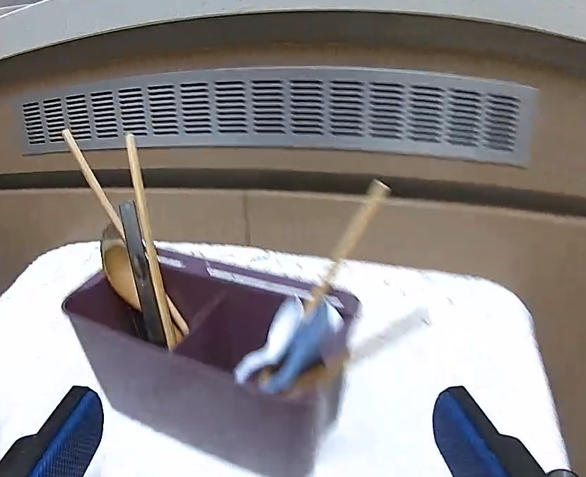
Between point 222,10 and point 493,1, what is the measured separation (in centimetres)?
23.5

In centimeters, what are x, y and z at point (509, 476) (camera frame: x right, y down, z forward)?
(4.5, 4.7, 7.1)

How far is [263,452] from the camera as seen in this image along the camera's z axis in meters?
0.25

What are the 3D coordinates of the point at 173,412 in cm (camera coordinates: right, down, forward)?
(-7.9, 11.5, 26.7)

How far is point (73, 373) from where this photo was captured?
1.129 ft

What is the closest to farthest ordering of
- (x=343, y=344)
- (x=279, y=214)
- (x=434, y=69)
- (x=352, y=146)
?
(x=343, y=344) → (x=434, y=69) → (x=352, y=146) → (x=279, y=214)

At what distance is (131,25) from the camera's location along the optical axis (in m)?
0.36

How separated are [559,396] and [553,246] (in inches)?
10.08

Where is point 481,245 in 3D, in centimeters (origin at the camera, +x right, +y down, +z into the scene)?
(20.0, 0.5, 43.3)

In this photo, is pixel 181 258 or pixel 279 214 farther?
pixel 279 214

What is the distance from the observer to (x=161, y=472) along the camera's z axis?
263mm

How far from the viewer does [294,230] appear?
0.47 meters

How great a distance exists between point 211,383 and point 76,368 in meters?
0.20

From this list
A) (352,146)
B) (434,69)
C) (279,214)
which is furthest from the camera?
(279,214)

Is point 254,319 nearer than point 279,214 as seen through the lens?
Yes

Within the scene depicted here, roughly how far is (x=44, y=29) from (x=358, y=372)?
46.5 cm

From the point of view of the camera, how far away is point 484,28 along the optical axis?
0.33 m

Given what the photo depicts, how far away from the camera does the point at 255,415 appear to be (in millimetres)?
226

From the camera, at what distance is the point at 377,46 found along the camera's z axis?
36.4 cm

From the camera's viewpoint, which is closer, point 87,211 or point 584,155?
point 584,155

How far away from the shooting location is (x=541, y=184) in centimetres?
38.9

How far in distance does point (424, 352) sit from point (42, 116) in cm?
49.7

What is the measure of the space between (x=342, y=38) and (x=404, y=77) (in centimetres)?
6.6
